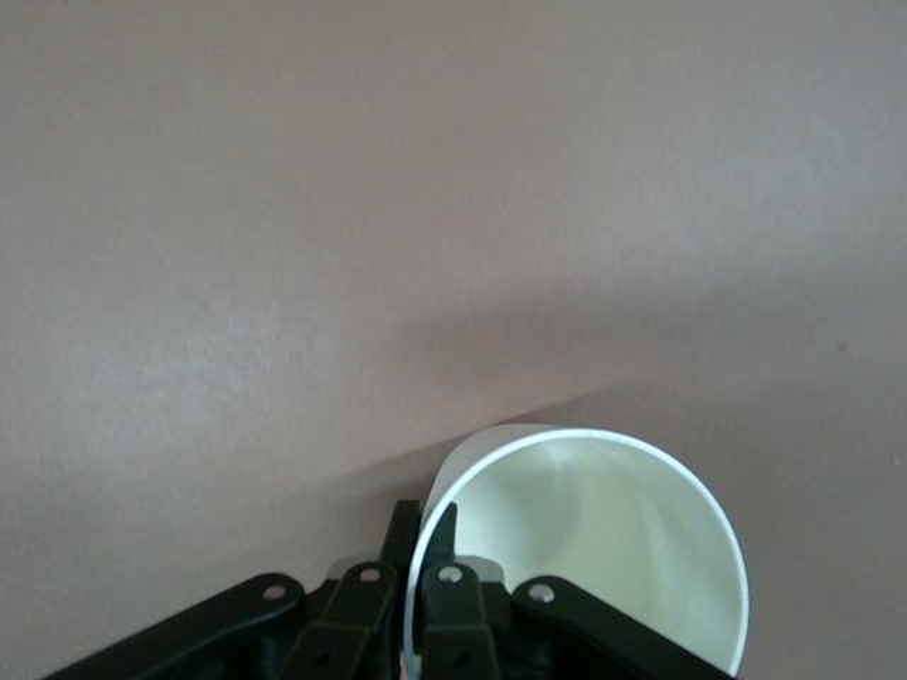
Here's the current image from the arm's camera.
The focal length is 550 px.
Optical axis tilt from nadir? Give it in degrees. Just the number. 3
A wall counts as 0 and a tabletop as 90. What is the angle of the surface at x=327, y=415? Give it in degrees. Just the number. 90
